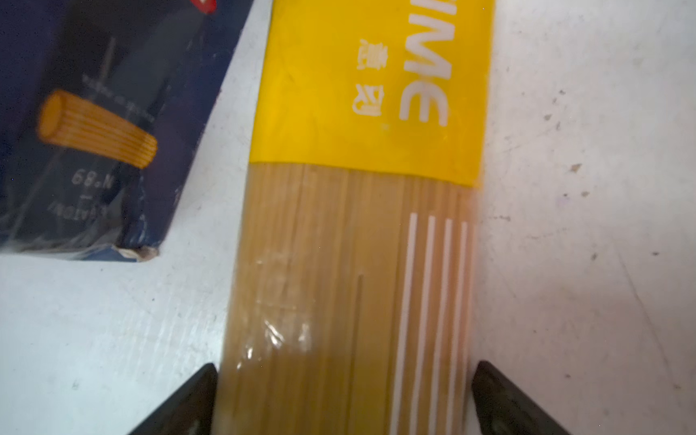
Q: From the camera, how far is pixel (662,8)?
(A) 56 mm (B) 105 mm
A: B
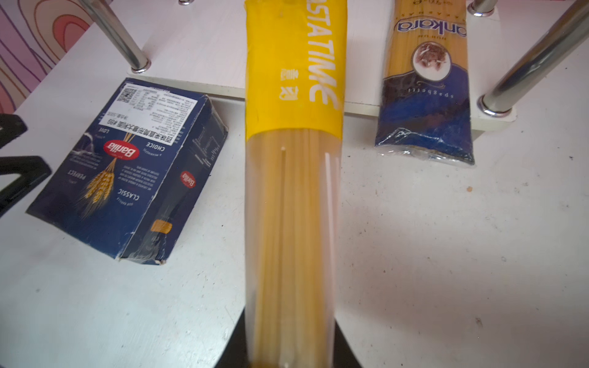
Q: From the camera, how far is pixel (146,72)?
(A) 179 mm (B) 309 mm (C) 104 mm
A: B
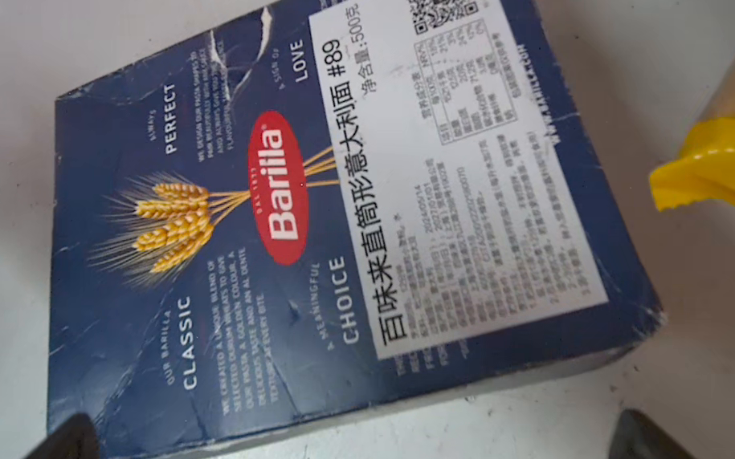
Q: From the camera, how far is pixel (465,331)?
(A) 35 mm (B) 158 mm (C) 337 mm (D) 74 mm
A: B
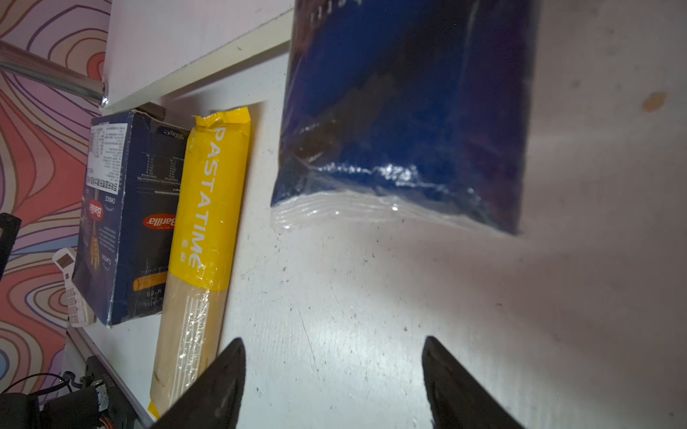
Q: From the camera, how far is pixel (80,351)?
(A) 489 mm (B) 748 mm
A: A
